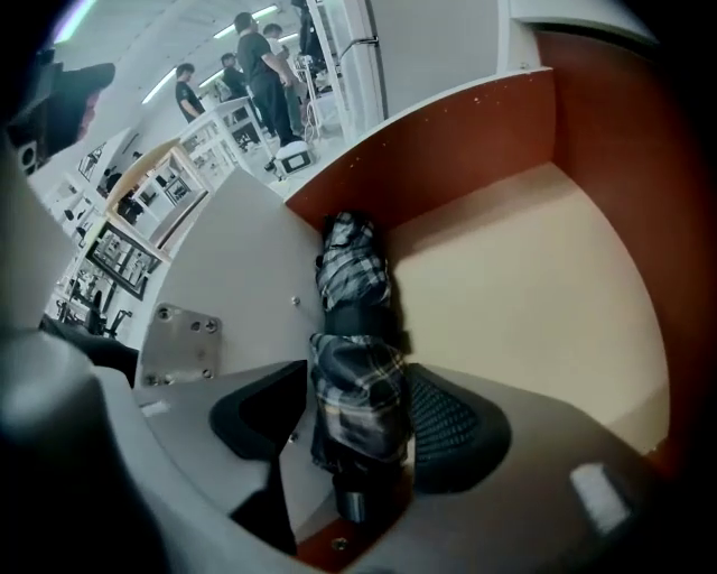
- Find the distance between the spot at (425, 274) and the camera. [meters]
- That's 0.144 m.
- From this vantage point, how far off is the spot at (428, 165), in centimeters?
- Looks like 12.3 cm.
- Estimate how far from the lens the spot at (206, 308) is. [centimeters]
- Depth: 7.9 cm.
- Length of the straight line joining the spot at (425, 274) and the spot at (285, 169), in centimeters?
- 151.1 cm
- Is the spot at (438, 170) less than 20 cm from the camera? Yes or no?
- Yes
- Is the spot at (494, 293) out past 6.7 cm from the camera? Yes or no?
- Yes
